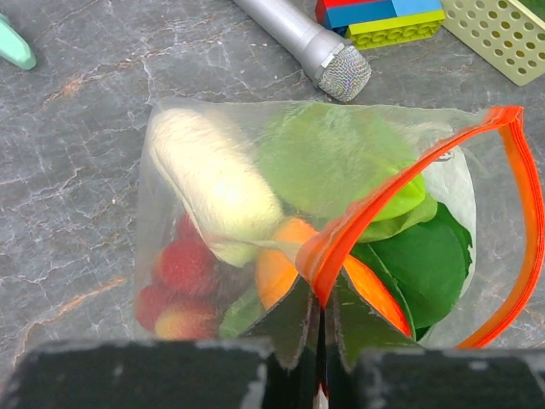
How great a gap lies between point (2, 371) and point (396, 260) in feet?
1.00

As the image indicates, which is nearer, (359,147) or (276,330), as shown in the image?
(276,330)

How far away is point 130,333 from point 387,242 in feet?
0.73

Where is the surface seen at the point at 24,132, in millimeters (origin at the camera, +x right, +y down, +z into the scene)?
(-198, -58, 366)

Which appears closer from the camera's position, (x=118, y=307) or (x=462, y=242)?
(x=462, y=242)

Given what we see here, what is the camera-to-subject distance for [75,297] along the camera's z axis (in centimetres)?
34.5

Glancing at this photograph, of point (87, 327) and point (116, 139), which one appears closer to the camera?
point (87, 327)

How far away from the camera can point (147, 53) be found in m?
0.38

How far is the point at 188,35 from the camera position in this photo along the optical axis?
389 millimetres

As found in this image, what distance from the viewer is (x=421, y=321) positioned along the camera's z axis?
0.22 m

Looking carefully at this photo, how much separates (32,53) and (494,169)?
417 mm

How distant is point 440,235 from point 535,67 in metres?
0.25

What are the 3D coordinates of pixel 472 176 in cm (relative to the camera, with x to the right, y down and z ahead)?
(19.4, -2.7, 38.1)

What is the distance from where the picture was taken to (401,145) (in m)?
0.21

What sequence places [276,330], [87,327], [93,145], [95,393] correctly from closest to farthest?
[95,393] < [276,330] < [87,327] < [93,145]

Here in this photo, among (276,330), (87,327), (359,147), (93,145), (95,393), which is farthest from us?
(93,145)

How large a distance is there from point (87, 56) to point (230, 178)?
0.23 metres

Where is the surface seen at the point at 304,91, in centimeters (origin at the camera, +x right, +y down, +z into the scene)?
(3.0, -10.4, 38.7)

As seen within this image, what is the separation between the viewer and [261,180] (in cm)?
21.8

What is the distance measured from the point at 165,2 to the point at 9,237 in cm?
23.8

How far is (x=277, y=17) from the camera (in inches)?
14.32

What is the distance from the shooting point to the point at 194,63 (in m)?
0.39

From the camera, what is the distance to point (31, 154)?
363mm
